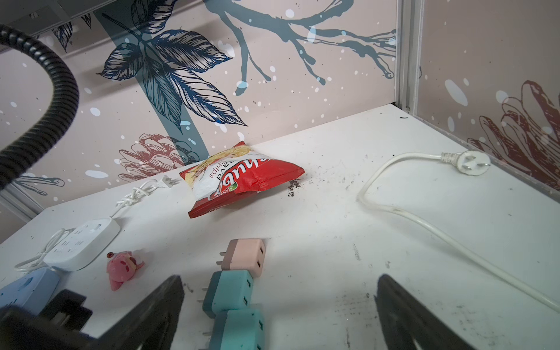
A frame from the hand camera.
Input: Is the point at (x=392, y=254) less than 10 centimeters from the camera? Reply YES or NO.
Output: NO
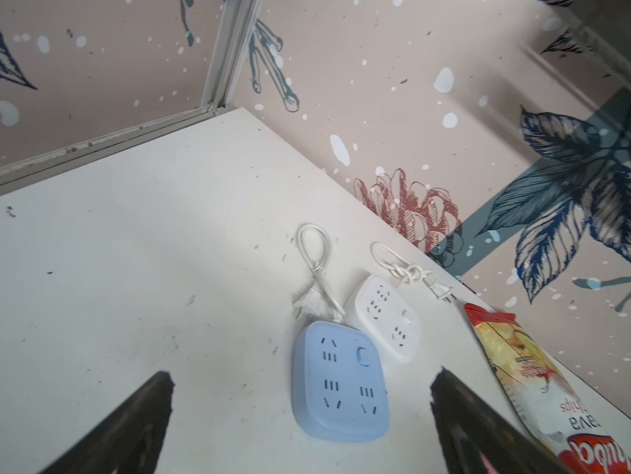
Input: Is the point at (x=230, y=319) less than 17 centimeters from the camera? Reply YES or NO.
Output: NO
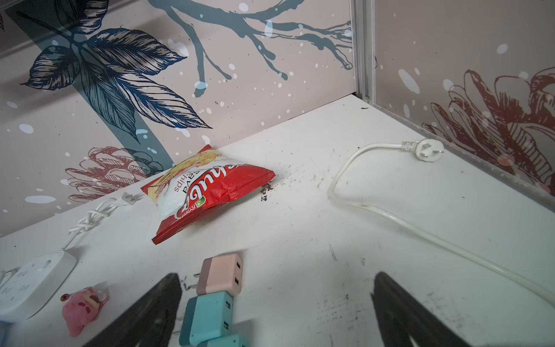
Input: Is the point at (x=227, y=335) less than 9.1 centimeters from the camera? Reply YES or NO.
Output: NO
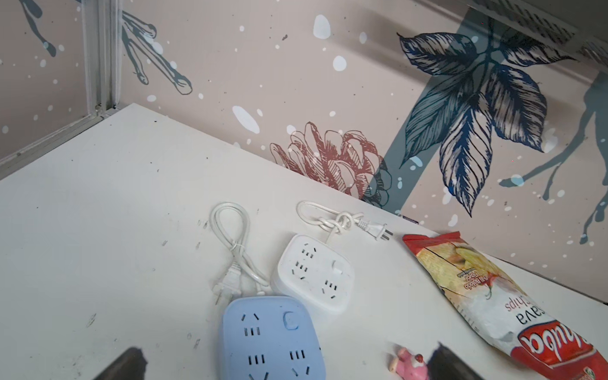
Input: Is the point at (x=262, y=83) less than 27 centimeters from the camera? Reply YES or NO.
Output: NO
